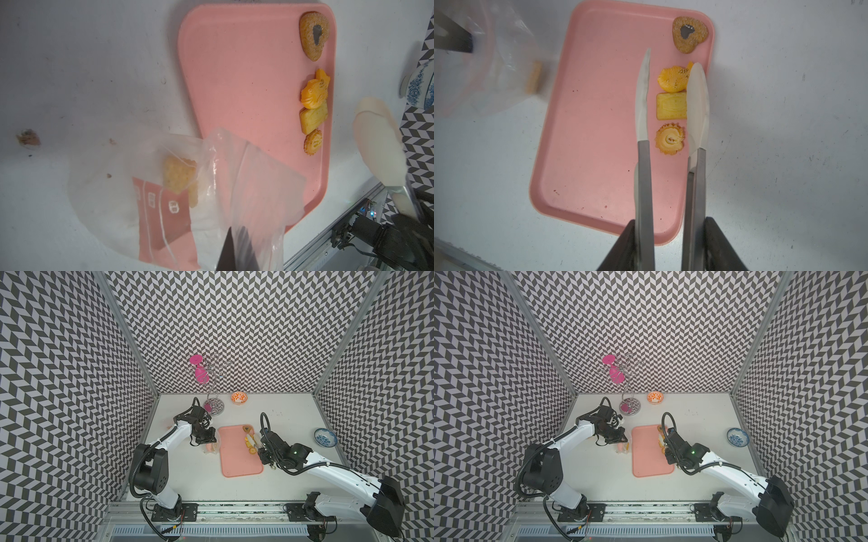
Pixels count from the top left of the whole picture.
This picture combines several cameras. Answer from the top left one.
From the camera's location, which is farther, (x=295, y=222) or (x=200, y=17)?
(x=295, y=222)

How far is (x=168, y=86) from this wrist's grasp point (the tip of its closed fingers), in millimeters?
121

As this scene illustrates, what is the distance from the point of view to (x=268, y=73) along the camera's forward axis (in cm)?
18.5

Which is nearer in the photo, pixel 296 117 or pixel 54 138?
pixel 54 138

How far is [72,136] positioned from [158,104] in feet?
0.21

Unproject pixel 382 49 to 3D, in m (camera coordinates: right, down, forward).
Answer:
(0.318, -0.184, 0.314)

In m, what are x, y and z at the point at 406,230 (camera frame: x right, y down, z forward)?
(0.226, 0.103, 0.190)

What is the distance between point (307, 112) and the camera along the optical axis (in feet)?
0.74

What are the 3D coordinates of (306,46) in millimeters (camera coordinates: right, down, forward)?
(102, -119, 197)

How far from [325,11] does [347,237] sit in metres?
0.50

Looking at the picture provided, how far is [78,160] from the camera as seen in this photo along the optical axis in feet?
0.39

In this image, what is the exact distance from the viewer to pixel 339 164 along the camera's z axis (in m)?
0.34

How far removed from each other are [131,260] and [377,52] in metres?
0.52

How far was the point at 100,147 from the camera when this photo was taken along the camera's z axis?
125 mm

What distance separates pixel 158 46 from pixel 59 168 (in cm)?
11.8

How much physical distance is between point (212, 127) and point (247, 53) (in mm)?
85

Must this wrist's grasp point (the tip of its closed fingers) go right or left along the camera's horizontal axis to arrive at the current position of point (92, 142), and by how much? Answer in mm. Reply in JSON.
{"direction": "left", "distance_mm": 109}

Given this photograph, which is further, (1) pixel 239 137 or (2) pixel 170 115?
(1) pixel 239 137

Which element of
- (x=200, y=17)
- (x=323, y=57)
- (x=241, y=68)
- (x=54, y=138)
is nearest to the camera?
(x=54, y=138)

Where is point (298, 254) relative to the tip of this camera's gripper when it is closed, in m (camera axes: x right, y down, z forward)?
(0.154, 0.179, 0.240)

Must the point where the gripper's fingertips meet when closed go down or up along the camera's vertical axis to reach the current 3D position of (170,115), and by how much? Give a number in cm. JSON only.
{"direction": "up", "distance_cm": 7.6}

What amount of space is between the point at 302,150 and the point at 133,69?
0.25 m

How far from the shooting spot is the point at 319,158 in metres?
0.29

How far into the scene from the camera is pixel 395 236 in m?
0.34

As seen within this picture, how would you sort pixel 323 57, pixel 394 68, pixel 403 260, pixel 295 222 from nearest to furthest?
1. pixel 323 57
2. pixel 295 222
3. pixel 403 260
4. pixel 394 68

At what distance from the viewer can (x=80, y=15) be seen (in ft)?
0.34

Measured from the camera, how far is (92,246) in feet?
0.46
